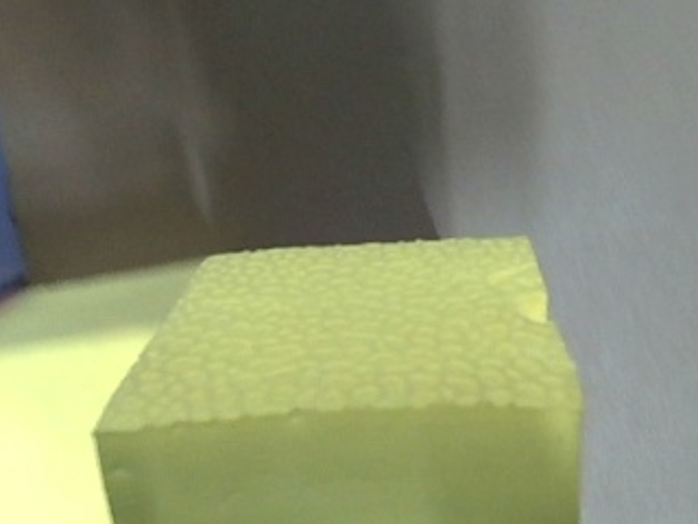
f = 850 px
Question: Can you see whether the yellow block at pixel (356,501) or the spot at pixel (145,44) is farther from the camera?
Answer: The spot at pixel (145,44).

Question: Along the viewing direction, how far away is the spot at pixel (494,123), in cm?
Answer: Approximately 24.1 cm.

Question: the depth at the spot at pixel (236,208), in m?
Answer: Approximately 0.257 m.

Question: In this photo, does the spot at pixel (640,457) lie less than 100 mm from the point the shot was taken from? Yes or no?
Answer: No.

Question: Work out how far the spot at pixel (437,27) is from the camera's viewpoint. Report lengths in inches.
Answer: Approximately 9.3 in.

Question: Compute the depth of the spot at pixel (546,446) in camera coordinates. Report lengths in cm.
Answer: Approximately 10.2 cm.

